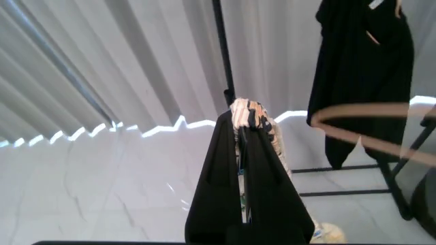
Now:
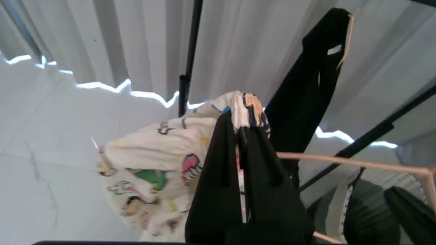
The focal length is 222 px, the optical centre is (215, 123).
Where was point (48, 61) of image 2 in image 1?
[117, 123]
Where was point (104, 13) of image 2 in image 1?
[147, 66]
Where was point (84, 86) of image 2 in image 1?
[148, 133]
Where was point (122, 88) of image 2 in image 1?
[179, 124]
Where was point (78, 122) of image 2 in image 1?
[151, 166]
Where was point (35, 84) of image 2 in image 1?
[112, 145]
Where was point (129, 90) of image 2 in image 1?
[185, 125]
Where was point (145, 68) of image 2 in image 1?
[192, 100]
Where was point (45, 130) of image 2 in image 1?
[128, 180]
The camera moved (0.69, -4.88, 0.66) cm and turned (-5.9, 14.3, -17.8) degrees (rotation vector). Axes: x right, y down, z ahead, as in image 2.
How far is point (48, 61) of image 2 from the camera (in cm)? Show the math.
Same point in image 1: (117, 123)
Lens distortion: small
Corrected for the turn = (117, 123) rotated by (5.9, -14.3, 17.8) degrees = (49, 54)
Shift in y = 54 − 61 = -7 px, too small to triangulate
Depth by eye ≈ 146.9 cm
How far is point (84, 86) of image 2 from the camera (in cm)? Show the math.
Same point in image 1: (148, 133)
Lens distortion: small
Corrected for the turn = (148, 133) rotated by (5.9, -14.3, 17.8) degrees = (85, 77)
Shift in y = 77 − 86 = -9 px, too small to triangulate
Depth by eye ≈ 145.2 cm
